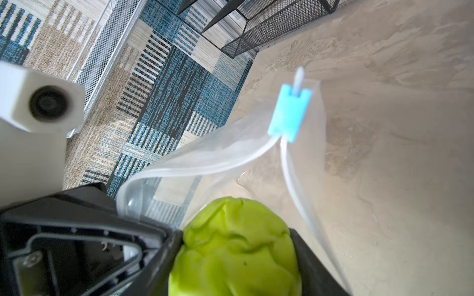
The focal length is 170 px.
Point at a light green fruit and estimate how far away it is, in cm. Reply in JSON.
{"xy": [236, 258], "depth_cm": 6.9}
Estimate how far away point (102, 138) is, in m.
0.487
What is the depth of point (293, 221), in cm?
25.3
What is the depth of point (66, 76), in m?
0.423
